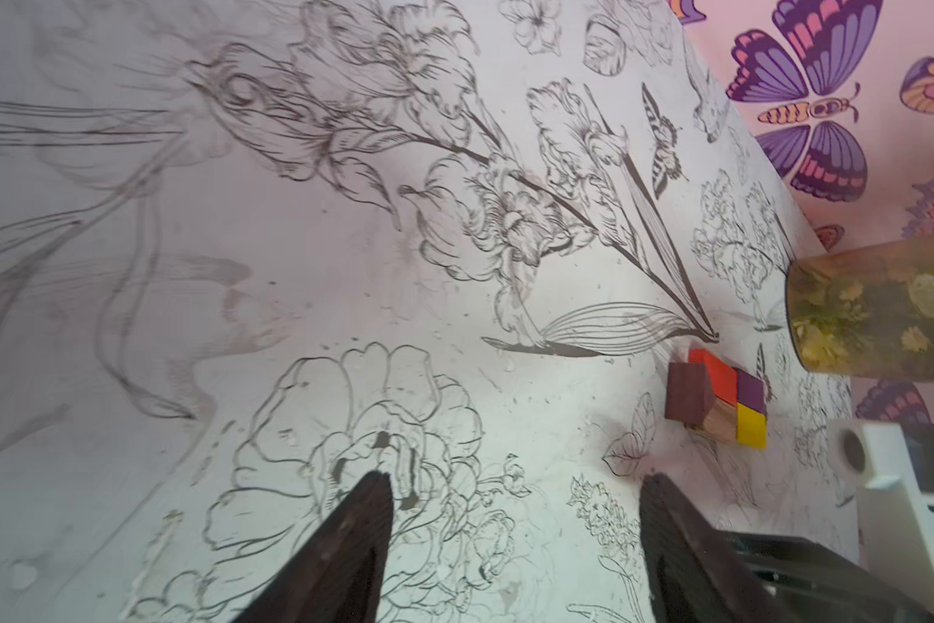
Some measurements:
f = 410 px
I need to move sideways to line up with the yellow rectangular block at 751,420, and the move is 21.5 centimeters to the right.
The forward offset of the yellow rectangular block at 751,420 from the gripper's fingertips along the gripper's axis is 21.5 centimeters.
